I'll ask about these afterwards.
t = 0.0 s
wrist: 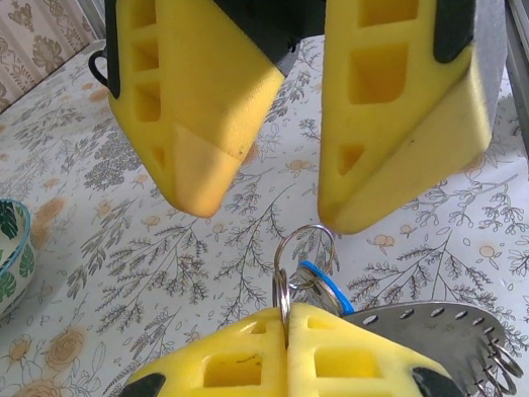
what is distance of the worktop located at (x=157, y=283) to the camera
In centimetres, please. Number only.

30.8

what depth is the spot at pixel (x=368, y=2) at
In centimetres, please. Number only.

6.7

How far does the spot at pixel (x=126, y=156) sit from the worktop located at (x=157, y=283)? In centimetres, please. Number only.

19.4

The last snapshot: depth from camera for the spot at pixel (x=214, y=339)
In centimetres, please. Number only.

7.7

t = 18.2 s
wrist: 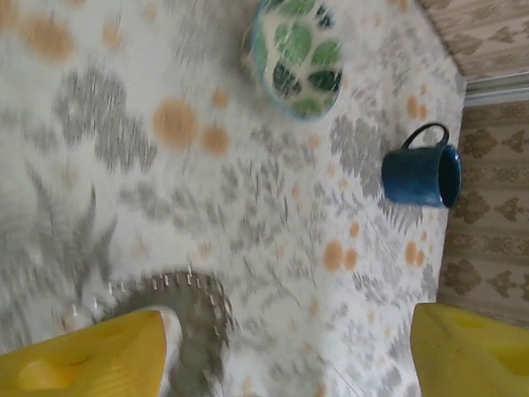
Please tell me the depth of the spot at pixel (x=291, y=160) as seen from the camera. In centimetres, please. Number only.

42.8

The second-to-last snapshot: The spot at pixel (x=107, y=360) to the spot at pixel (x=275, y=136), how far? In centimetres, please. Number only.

24.8

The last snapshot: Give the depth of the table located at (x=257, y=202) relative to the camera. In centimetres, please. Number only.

39.4

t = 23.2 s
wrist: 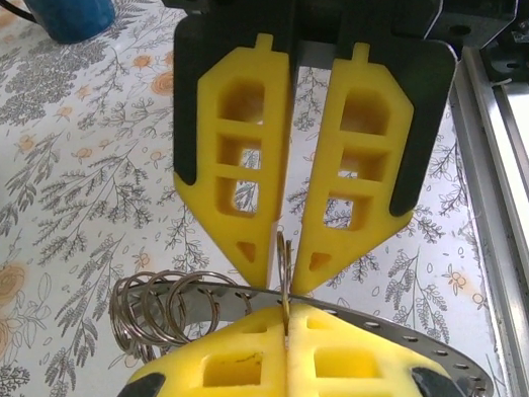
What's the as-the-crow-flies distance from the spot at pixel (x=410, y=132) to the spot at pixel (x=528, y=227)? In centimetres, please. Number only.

21.0

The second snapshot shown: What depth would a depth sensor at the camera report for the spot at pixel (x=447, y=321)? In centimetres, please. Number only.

8.0

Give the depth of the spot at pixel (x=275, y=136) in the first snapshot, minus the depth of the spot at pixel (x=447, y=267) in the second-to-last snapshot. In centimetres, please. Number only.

-36.4

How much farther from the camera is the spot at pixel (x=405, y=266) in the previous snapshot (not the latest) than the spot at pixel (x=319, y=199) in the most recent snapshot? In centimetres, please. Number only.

53.1

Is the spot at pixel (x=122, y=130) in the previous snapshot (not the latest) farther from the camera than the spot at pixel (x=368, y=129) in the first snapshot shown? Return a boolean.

True

